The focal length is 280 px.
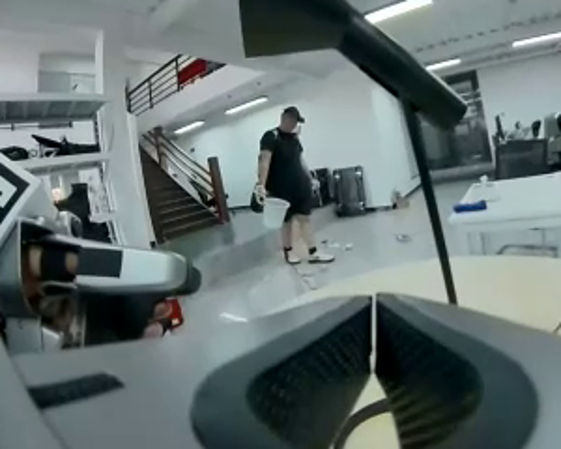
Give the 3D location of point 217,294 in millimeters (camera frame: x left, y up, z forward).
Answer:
(650, -719, 3064)

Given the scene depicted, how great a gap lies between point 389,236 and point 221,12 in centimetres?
333.6

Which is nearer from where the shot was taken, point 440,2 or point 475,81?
point 440,2

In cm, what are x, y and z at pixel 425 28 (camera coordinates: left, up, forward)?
(-203.8, 292.5, 314.5)

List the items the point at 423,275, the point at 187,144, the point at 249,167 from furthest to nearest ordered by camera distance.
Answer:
the point at 187,144, the point at 249,167, the point at 423,275

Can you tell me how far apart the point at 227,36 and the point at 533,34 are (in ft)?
16.27

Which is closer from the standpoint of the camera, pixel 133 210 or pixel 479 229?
pixel 479 229

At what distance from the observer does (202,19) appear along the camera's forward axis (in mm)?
2736

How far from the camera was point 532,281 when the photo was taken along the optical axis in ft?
1.61

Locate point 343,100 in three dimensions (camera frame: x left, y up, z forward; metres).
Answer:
(-1.020, 2.163, 4.523)

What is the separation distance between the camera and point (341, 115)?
182.54 inches

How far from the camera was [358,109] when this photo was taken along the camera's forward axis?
4.43 m

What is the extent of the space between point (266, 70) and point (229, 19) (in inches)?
48.12

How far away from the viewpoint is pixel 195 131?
6.55m

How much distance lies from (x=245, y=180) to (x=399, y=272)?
5411 millimetres

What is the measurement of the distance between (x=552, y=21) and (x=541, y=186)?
14.616 ft

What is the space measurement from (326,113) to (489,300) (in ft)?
15.77

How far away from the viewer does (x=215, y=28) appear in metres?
2.99

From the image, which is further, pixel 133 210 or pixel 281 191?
pixel 281 191

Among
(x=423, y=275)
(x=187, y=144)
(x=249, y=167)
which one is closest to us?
(x=423, y=275)

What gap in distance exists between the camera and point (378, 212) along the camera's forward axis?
4818 millimetres

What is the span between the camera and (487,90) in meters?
3.71

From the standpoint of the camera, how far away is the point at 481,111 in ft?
12.69
